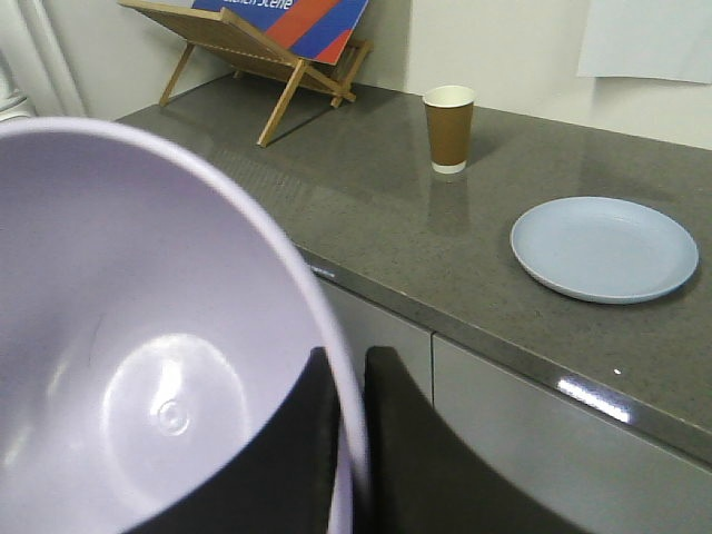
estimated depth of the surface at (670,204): 82.7 centimetres
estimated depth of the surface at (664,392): 56.2 centimetres
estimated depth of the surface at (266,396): 16.4 centimetres
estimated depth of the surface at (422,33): 121.0 centimetres
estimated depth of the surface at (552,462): 71.1 centimetres
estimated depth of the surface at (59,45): 122.9 centimetres
